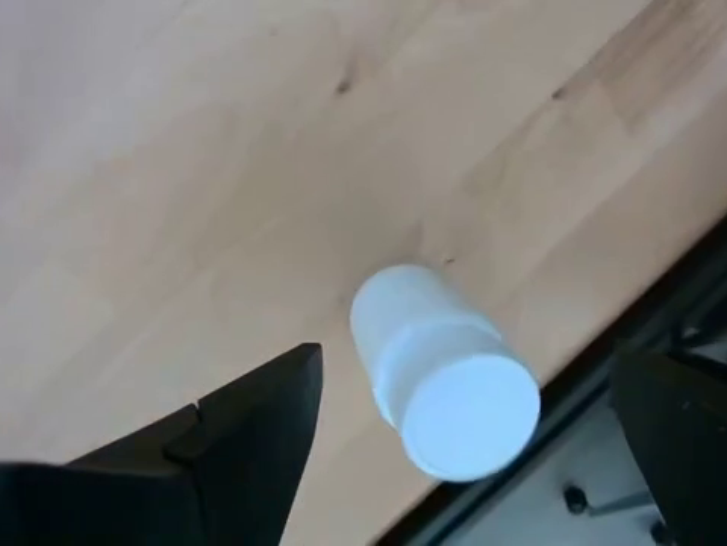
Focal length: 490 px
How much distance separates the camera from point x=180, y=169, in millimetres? 150mm
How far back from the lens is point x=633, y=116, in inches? 6.8in
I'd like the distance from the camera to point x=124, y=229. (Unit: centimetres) 15.2cm
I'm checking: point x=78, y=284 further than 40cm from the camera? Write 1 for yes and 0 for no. 0
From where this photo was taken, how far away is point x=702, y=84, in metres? 0.175m
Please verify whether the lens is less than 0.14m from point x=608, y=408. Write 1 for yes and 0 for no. 0
